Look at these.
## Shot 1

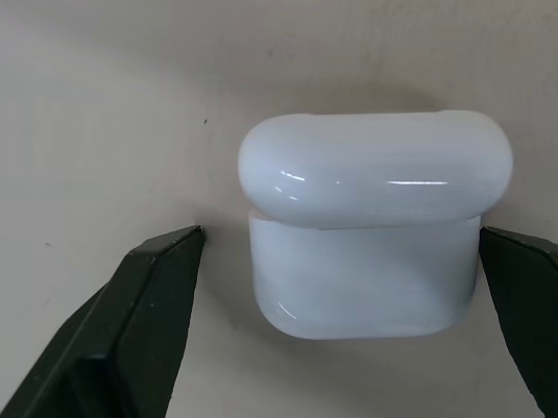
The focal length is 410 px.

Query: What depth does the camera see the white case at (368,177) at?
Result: Around 6.9 centimetres
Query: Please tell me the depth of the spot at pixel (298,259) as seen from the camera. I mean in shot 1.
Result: Around 8.4 centimetres
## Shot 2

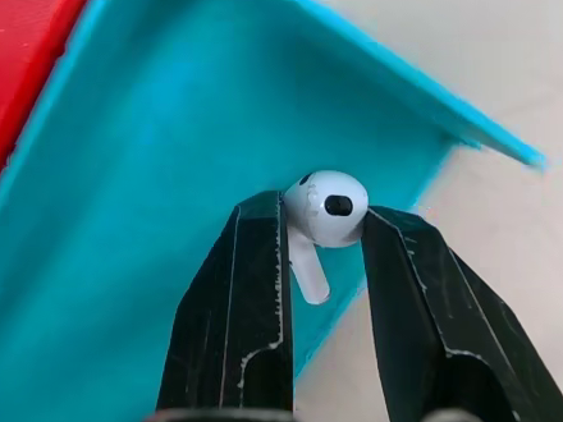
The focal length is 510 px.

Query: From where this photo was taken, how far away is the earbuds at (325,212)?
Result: Around 9.9 centimetres
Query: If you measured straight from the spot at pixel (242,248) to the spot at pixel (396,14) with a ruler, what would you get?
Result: Around 7.2 centimetres
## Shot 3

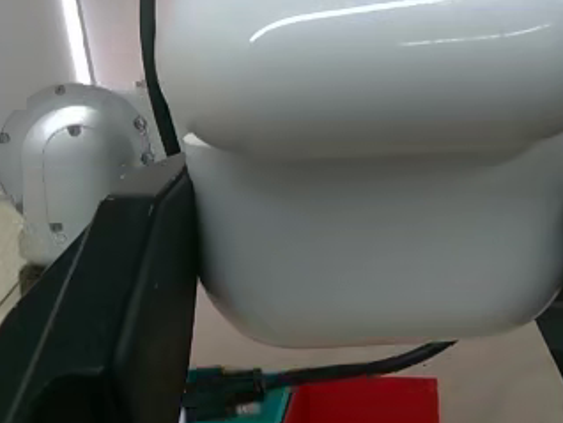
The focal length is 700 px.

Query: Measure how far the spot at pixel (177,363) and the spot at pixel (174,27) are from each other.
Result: Around 3.8 centimetres
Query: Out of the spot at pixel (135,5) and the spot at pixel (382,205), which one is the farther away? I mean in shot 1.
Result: The spot at pixel (135,5)
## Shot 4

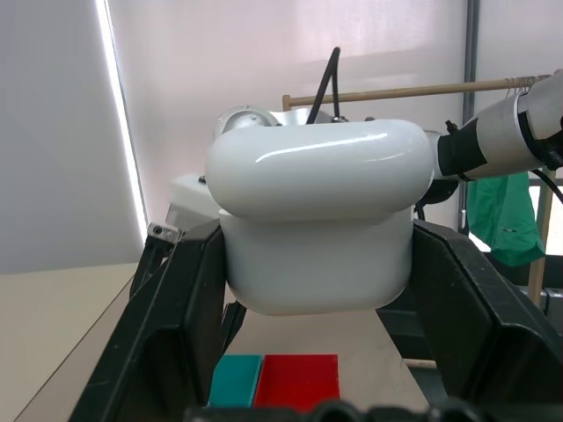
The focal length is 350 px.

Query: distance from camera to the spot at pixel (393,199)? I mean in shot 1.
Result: Around 7.0 centimetres
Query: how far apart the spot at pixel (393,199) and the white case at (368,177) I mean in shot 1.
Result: Around 0.6 centimetres
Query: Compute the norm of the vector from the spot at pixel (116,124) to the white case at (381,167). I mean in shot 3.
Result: Around 22.6 centimetres
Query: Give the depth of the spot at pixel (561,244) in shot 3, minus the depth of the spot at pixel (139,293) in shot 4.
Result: 2.5 centimetres
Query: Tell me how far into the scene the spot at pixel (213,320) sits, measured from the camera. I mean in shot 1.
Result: Around 10.3 centimetres
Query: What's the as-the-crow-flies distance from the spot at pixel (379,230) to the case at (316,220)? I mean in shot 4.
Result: Around 1.6 centimetres
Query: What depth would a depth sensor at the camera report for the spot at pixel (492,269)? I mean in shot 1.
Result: Around 9.0 centimetres
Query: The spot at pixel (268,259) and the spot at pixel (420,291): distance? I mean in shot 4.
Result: Around 4.0 centimetres
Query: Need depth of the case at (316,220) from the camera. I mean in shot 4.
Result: Around 8.6 centimetres
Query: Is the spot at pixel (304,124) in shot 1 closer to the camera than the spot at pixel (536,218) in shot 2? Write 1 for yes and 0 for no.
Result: 1
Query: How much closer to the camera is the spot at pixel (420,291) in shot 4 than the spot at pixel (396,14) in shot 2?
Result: 2.6 centimetres
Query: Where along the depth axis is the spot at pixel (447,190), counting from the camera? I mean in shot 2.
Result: Around 12.7 centimetres
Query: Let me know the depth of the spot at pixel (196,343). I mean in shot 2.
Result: Around 6.4 centimetres
